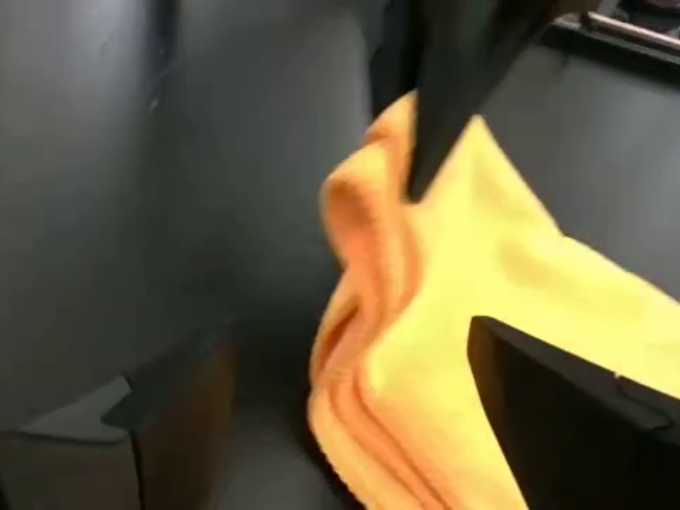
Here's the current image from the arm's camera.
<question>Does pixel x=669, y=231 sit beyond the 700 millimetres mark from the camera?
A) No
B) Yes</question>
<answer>A</answer>
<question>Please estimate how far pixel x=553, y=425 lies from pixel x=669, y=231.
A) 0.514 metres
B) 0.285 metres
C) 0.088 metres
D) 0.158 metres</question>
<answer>B</answer>
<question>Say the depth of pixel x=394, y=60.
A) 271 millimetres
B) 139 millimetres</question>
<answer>B</answer>
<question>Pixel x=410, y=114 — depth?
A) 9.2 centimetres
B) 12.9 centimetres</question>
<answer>B</answer>
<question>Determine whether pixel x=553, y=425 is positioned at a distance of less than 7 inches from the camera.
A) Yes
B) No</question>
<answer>A</answer>
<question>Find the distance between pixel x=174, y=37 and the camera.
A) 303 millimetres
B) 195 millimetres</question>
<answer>A</answer>
